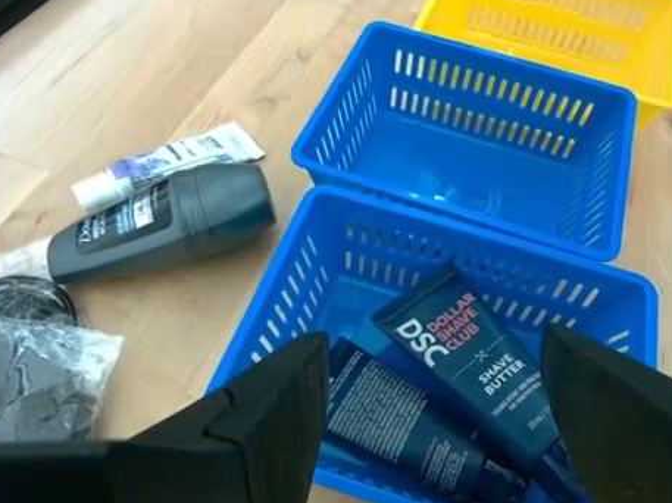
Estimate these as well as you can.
How far is it, along the gripper's heading, from the fingertips to the dark tube near (438, 321) in centimetres? A rough figure will do. Digits only.
Answer:
8
How far is it, along the gripper's heading, from the fingertips to the small tube near (227, 147) in centimetres? A rough figure will do. Digits only.
Answer:
19
How far is it, along the gripper's heading, from the fingertips to the yellow tray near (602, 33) in centimetres? A rough figure will do. Digits only.
Answer:
27
how much up/down does the arm need to go, in the tool frame, to face the yellow tray straight on
Report lengths in centimetres. A rough figure will do.
Answer:
9 up
